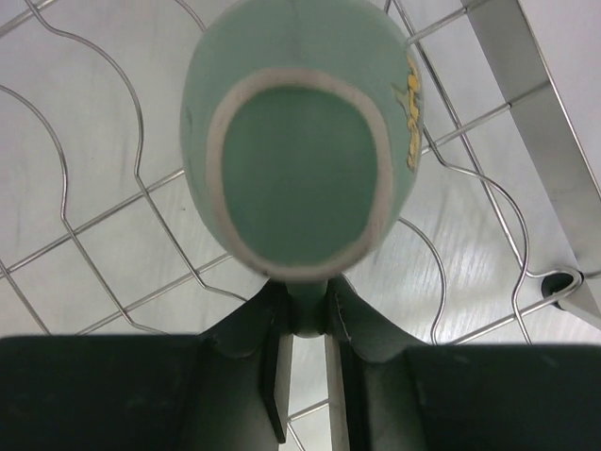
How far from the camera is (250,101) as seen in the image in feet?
0.243

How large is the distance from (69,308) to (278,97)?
214 mm

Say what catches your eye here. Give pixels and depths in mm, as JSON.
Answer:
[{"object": "mint cup", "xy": [299, 150], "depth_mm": 75}]

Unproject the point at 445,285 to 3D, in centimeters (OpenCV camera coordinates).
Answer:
(8.2, 3.4, 20.5)

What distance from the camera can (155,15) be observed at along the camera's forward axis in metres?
0.191

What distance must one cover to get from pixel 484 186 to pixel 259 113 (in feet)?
0.528

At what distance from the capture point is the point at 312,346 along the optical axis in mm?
216

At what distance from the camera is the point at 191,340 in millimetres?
37

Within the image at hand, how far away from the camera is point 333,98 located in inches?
2.89

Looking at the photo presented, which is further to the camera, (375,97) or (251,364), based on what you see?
(375,97)

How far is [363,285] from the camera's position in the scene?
0.208 meters

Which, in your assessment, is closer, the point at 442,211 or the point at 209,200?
the point at 209,200

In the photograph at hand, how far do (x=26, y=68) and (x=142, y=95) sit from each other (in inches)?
2.55

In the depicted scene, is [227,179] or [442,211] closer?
[227,179]

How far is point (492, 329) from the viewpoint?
0.208 meters

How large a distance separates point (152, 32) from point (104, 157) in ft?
0.235

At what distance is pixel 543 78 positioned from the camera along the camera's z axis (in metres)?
0.183

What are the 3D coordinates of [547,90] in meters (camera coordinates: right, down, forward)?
(0.125, -0.068, 0.182)
